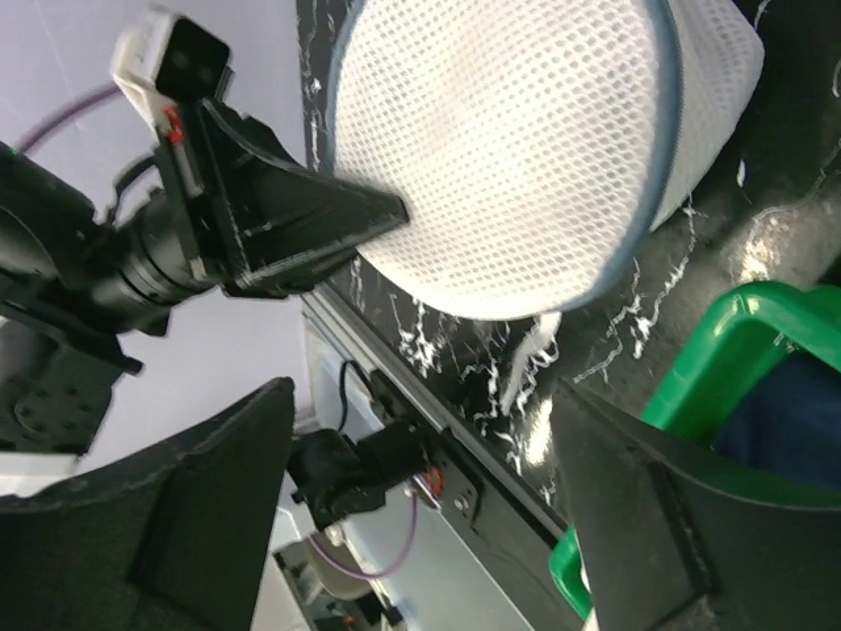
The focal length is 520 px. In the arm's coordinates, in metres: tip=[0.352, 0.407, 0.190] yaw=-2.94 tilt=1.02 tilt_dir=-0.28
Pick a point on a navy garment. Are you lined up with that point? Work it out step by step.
Navy garment: at (783, 427)
Where the gripper would land if it went straight down: (733, 263)
Gap right in the picture ≈ 0.053 m
Gap up in the picture ≈ -0.040 m
Picture right, in the arm's axes = (cos(yaw), sin(yaw)) = (cos(-2.94), sin(-2.94)) = (-0.980, -0.200)
Picture up, in the arm's axes = (-sin(yaw), cos(yaw)) = (0.200, -0.980)
Move = gap right × picture right + gap up × picture up = 0.053 × (-0.980, -0.200) + (-0.040) × (0.200, -0.980) = (-0.060, 0.029) m
Goal = tip + move = (0.352, 0.407) + (-0.060, 0.029) = (0.292, 0.436) m
Distance to move = √((-0.060)² + 0.029²) = 0.067 m
Lined up (within 0.02 m)? 0.067 ≥ 0.02, so no
